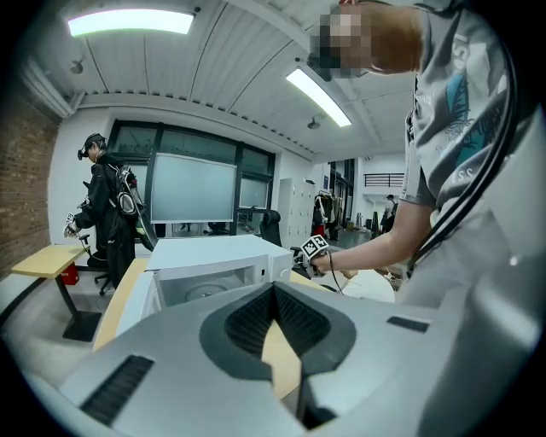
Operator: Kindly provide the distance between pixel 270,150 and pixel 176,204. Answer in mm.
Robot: ~2531 millimeters
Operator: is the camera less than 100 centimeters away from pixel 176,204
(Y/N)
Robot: N
